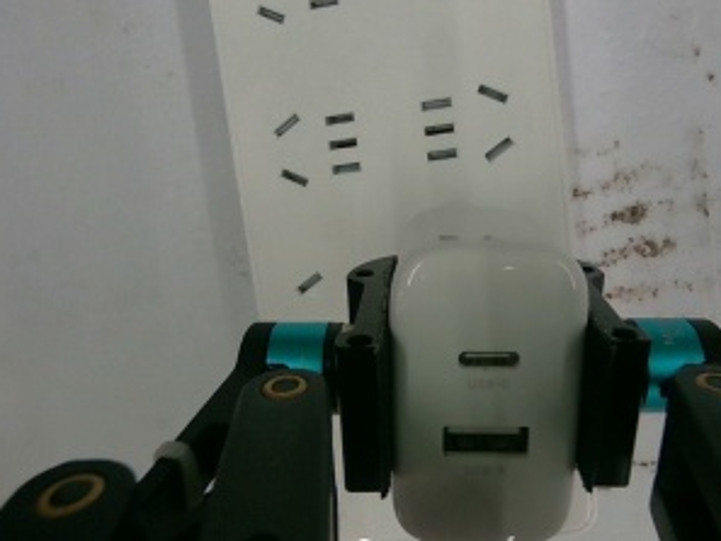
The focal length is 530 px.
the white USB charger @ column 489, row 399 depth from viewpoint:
3.3 inches.
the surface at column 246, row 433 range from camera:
2.4 inches.
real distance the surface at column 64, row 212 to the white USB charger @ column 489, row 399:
6.6 inches.
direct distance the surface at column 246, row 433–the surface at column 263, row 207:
3.5 inches.
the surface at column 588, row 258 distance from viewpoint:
6.0 inches.
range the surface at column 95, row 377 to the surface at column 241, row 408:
6.0 inches.
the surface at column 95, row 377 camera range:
7.7 inches.
